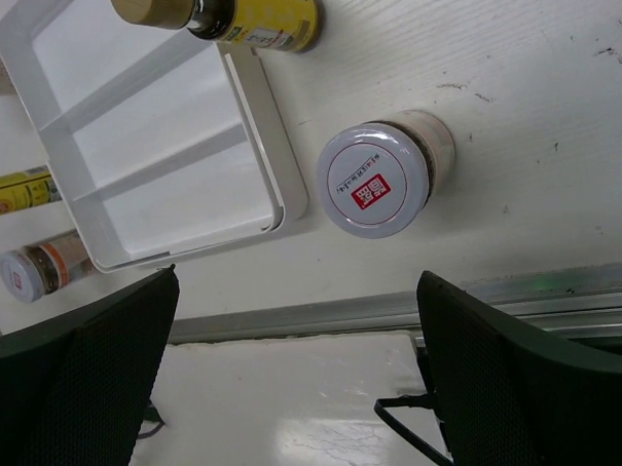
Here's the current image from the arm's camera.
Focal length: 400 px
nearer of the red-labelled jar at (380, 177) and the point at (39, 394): the point at (39, 394)
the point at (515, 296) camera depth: 12 inches
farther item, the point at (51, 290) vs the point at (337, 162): the point at (51, 290)
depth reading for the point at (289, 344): 16 inches
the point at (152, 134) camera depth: 15 inches
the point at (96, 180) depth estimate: 18 inches
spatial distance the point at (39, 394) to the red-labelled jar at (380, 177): 7 inches
